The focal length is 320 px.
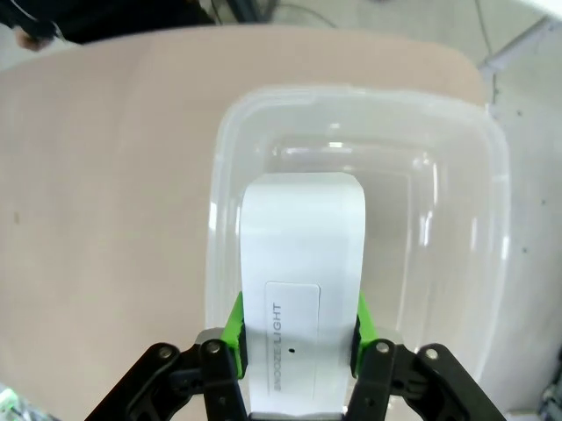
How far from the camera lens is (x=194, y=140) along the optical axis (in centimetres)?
31.3

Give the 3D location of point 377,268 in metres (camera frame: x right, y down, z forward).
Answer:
(0.095, 0.051, 0.303)

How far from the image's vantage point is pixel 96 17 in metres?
0.343

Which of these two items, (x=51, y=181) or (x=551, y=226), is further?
(x=551, y=226)

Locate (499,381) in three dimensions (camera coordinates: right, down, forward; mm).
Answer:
(1071, 809, 1155)

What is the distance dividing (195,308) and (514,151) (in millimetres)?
1368

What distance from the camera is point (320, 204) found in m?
0.107

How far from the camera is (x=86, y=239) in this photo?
13.23 inches

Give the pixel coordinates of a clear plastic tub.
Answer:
(439, 140)

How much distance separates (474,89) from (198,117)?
29.6 cm

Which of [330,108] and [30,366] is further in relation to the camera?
[30,366]

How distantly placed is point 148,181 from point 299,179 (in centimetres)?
25.2

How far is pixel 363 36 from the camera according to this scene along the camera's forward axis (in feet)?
0.946

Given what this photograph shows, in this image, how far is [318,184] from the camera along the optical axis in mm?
112

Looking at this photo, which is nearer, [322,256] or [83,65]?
[322,256]

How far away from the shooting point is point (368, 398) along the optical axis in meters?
0.077

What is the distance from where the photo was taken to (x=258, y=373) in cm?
12.6

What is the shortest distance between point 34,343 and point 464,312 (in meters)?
0.594
